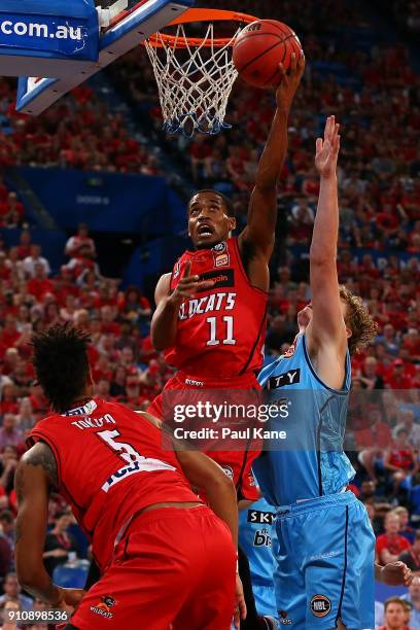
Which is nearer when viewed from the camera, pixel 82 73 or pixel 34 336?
pixel 34 336

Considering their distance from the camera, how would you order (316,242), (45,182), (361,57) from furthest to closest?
(361,57), (45,182), (316,242)

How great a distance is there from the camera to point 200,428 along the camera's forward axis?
5.16 m

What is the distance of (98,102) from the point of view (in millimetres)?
18031

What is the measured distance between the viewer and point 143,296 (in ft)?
46.1

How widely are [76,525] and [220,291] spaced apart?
4.32 metres

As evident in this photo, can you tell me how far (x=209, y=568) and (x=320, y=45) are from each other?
20340 mm

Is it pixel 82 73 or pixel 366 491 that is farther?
pixel 366 491

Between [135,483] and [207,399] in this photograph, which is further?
[207,399]

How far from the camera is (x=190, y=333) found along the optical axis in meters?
5.10

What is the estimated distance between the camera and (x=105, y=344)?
11516 mm

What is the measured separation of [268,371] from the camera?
201 inches

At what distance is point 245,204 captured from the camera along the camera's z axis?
1543 cm

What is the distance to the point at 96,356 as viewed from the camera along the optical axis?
11.3 meters

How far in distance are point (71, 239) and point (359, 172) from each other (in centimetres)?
642

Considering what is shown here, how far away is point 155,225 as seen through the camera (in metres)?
16.3

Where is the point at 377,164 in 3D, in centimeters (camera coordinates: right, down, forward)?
(294, -265, 1900)

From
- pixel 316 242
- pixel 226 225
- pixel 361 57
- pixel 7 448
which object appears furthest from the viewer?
pixel 361 57

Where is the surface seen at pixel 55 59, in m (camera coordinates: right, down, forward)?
(-0.70, -1.16, 4.91)

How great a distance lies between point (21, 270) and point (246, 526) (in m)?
7.64

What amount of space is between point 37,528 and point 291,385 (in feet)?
5.01

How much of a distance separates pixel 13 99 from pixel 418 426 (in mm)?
9440

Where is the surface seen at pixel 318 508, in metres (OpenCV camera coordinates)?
(0.46, 0.81, 4.54)
